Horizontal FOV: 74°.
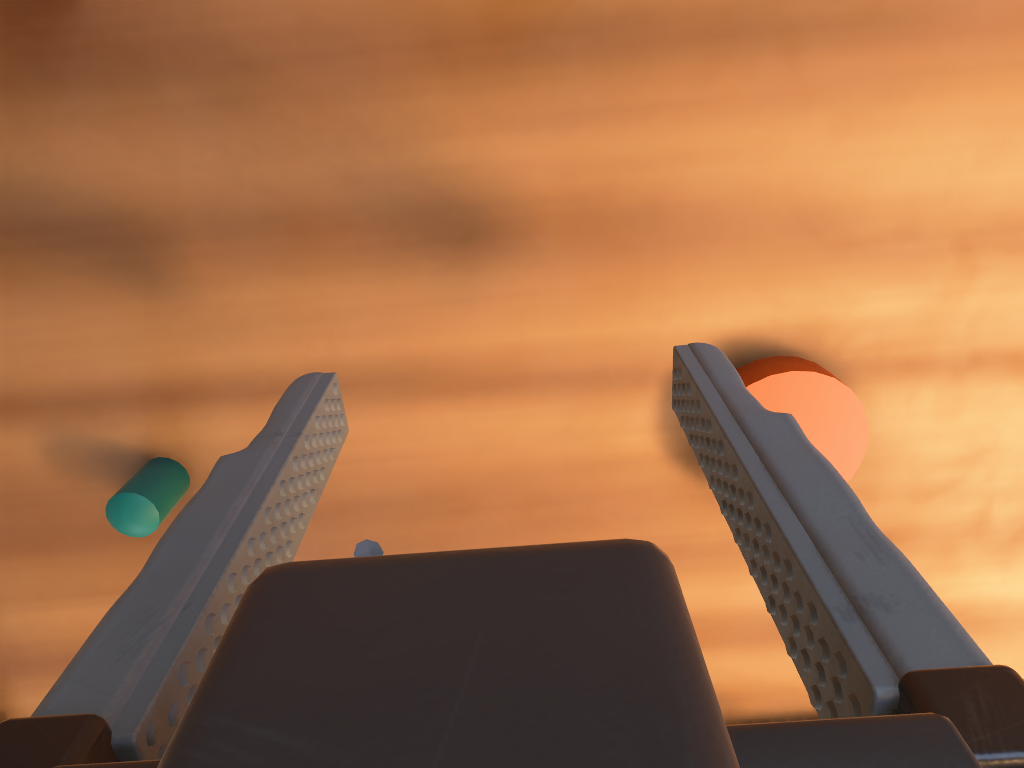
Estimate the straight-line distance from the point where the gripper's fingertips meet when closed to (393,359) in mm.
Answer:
56

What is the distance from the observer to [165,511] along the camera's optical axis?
21.0cm

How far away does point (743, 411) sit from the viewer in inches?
5.09

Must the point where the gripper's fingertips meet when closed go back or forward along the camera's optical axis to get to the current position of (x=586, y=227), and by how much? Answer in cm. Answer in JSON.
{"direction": "forward", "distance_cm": 2.8}

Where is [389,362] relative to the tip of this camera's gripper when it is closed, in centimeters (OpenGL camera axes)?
(-3.7, 0.8, -4.3)

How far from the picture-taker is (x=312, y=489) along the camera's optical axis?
0.141 m

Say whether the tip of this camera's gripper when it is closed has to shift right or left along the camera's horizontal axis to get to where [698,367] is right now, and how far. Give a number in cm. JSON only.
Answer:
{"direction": "right", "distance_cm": 4.3}

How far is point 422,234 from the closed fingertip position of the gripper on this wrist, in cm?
5.8

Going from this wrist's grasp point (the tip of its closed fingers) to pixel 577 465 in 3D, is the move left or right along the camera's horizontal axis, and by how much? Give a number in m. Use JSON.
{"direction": "right", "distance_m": 0.023}

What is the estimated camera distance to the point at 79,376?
21.2 cm

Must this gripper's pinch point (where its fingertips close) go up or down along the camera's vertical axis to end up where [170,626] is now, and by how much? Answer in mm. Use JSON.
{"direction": "down", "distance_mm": 31}

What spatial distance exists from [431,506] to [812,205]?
0.151 metres

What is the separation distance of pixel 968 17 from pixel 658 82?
0.081m

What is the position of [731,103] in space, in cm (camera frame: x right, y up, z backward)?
(6.0, 7.6, -18.5)

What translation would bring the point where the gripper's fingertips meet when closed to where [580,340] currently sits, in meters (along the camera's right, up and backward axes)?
(0.022, 0.015, -0.041)

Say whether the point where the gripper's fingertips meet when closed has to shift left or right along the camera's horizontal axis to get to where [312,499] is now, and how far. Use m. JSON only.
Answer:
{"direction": "left", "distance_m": 0.040}

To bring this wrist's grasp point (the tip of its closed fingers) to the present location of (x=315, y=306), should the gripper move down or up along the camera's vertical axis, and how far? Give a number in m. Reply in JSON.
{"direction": "up", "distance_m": 0.024}

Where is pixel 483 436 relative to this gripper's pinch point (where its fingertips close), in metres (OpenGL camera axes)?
(-0.008, -0.016, -0.053)

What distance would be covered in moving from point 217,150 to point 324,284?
0.149 feet

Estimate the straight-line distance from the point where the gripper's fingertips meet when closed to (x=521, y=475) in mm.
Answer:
66
